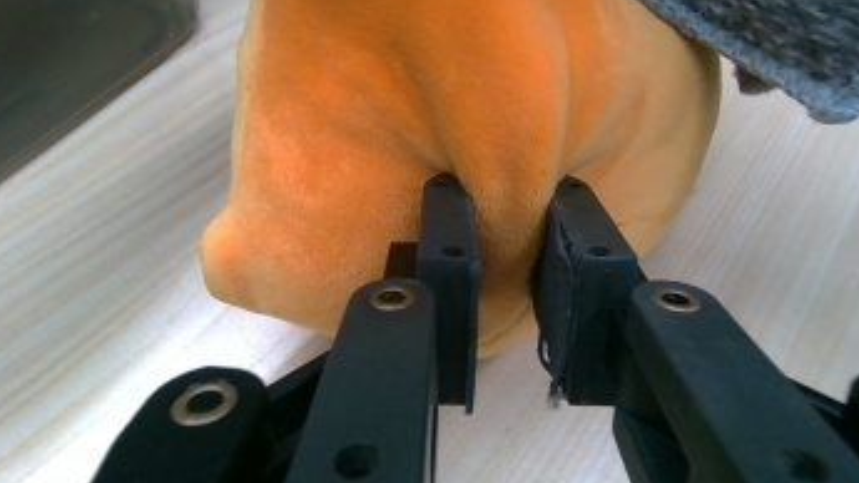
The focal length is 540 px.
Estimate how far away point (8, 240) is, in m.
0.178
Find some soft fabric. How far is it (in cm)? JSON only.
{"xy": [835, 1], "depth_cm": 9.1}
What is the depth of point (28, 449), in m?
0.141
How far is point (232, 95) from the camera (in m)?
0.227
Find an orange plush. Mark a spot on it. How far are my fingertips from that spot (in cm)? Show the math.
Where the fingertips would meet: at (504, 220), depth ≈ 11.2 cm
Orange plush: at (454, 53), depth ≈ 8.5 cm
Ahead = object depth - fingertip depth = 8.5 - 11.2 = -2.7 cm
Right of the fingertips ≈ -1.0 cm
Down from the fingertips ≈ -2.8 cm
Straight-line distance = √(ahead² + right² + down²) = √((-2.7)² + (-1.0)² + (-2.8)²) = 4.0 cm
